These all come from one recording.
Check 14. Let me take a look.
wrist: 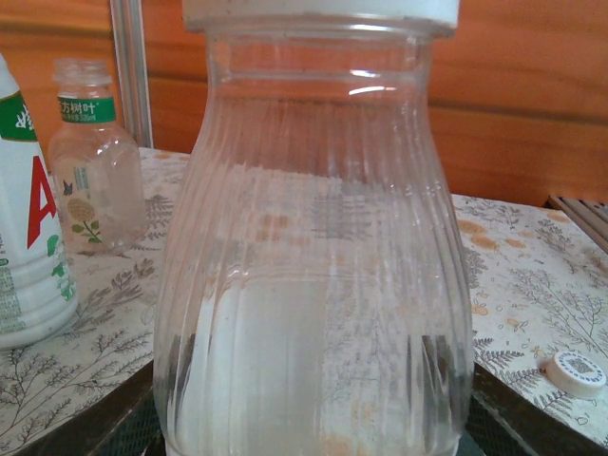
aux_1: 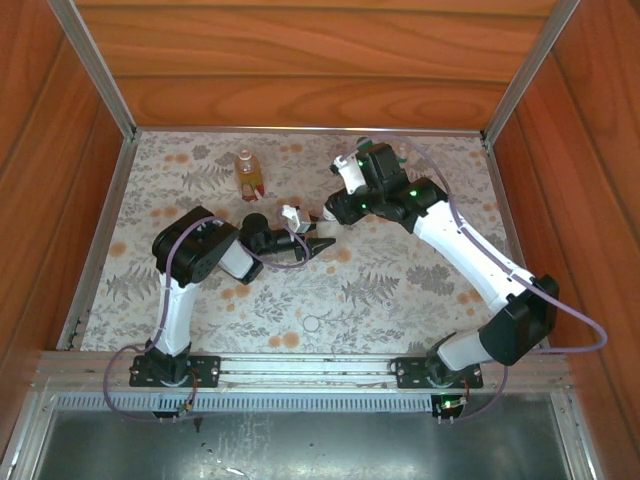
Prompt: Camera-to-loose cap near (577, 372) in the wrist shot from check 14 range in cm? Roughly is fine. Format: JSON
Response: {"value_cm": 23}

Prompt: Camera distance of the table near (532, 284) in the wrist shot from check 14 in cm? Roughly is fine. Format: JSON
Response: {"value_cm": 35}

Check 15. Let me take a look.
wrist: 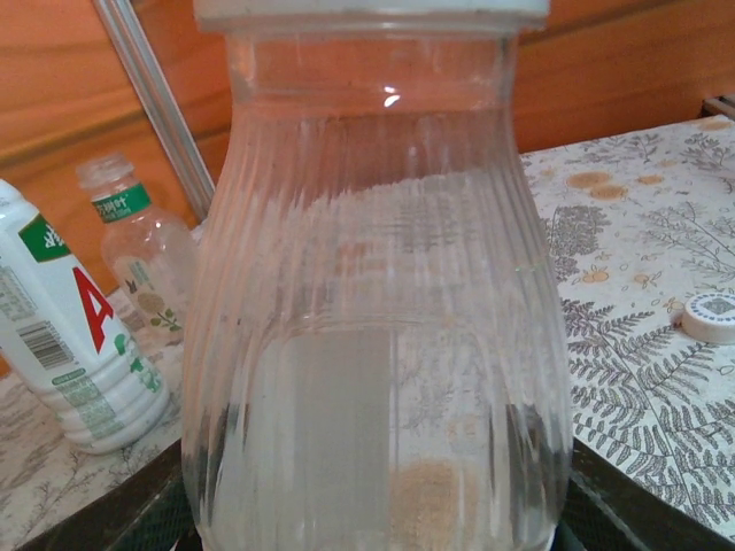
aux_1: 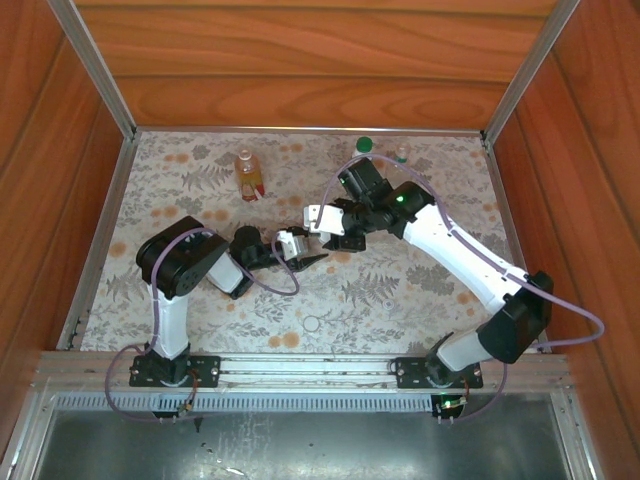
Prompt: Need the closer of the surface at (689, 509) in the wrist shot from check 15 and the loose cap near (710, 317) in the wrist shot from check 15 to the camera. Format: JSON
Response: {"value": "surface at (689, 509) in the wrist shot from check 15"}

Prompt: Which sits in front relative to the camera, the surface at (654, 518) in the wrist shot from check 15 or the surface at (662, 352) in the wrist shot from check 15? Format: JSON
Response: {"value": "surface at (654, 518) in the wrist shot from check 15"}

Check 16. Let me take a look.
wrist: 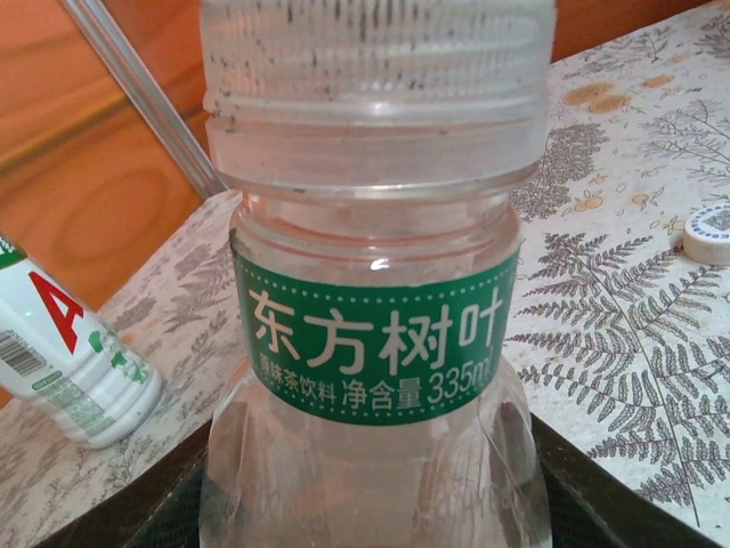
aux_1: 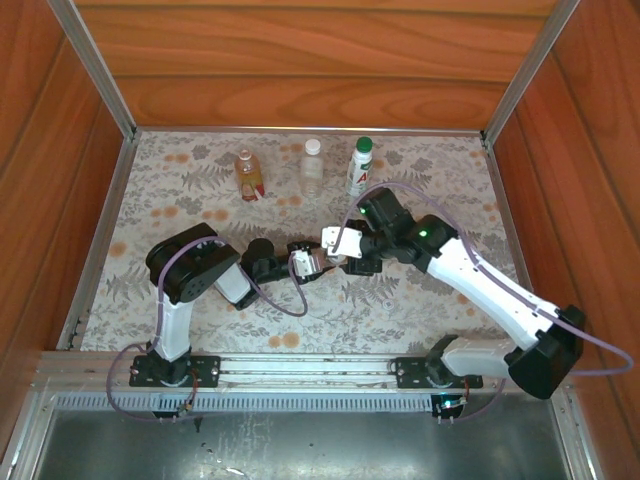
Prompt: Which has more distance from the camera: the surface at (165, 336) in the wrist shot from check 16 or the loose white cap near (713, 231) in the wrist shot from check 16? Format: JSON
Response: {"value": "surface at (165, 336) in the wrist shot from check 16"}

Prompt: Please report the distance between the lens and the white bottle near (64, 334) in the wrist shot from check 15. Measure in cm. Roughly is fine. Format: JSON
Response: {"value_cm": 25}

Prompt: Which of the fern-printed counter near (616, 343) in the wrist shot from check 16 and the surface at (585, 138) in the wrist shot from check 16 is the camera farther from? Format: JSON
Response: {"value": "surface at (585, 138) in the wrist shot from check 16"}

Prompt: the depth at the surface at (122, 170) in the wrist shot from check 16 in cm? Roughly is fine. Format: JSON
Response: {"value_cm": 65}

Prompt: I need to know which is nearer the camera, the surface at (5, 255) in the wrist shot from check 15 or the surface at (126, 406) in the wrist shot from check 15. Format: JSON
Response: {"value": "surface at (5, 255) in the wrist shot from check 15"}

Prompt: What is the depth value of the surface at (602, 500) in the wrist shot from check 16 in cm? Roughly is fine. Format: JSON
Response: {"value_cm": 6}

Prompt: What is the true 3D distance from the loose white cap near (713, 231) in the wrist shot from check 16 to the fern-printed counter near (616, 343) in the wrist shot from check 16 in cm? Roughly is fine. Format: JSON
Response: {"value_cm": 7}

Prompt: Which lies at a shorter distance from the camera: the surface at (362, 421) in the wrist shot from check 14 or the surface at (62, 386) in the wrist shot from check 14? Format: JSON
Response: {"value": "surface at (362, 421) in the wrist shot from check 14"}

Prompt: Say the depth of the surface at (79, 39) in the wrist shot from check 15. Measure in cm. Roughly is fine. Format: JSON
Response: {"value_cm": 60}

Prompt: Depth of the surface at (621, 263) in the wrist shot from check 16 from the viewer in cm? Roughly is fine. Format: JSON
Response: {"value_cm": 22}

